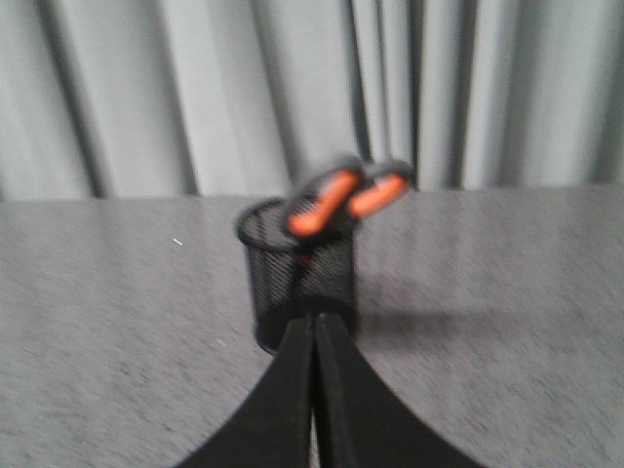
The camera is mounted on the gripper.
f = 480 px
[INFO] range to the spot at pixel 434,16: 543 mm
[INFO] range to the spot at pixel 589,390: 300 mm
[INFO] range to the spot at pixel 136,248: 523 mm
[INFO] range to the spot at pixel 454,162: 638 mm
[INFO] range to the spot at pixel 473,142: 599 mm
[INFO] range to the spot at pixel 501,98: 575 mm
